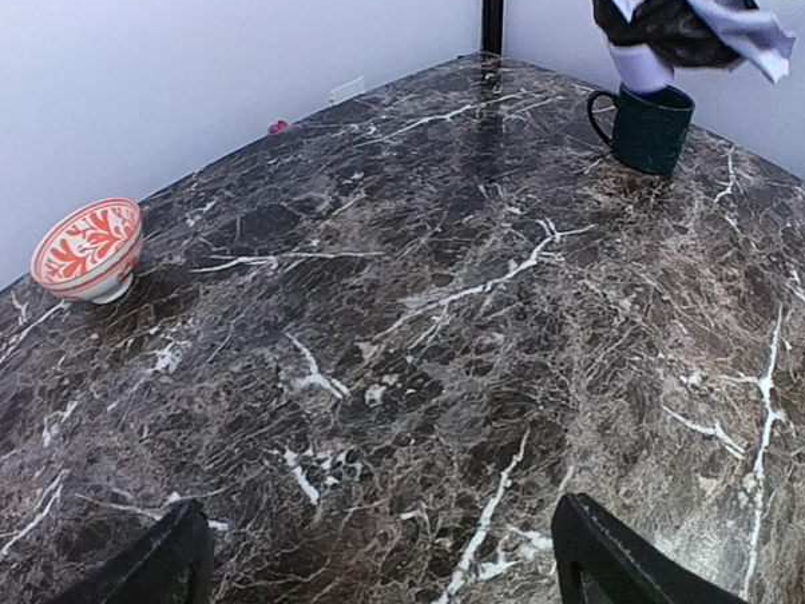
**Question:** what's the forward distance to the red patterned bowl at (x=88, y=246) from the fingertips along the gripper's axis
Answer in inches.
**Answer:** 11.9

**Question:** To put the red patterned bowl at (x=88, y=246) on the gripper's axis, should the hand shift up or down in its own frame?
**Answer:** down

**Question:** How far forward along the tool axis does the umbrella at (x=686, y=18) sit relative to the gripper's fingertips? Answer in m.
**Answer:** 0.108

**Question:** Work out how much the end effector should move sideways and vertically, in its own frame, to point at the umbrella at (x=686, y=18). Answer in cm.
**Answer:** right 12.7, up 13.2

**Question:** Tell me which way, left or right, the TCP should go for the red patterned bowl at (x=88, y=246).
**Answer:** left

